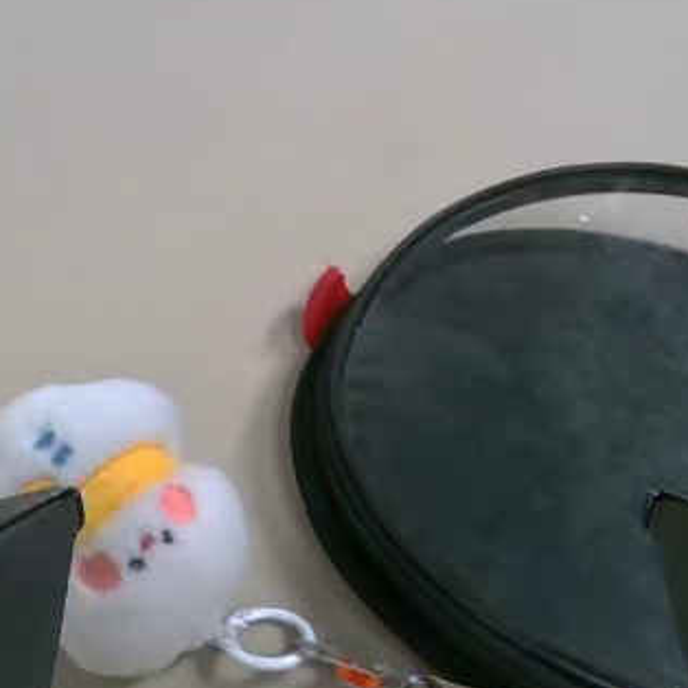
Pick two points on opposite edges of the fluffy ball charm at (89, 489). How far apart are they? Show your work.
Actual span: about 6.5 cm
Endpoints: (19, 399), (207, 640)
Span in the image = sqrt((207 - 19)^2 + (640 - 399)^2) = 306 px
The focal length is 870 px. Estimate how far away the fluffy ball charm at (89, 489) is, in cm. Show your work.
Depth = focal length * actual span / span in the image = 870 * 6.5 / 306 = 18.5 cm
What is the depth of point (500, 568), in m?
0.195
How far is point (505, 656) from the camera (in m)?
0.179
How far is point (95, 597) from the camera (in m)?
0.171
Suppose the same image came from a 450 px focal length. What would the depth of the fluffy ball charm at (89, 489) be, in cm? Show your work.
Depth = focal length * actual span / span in the image = 450 * 6.5 / 306 = 9.6 cm
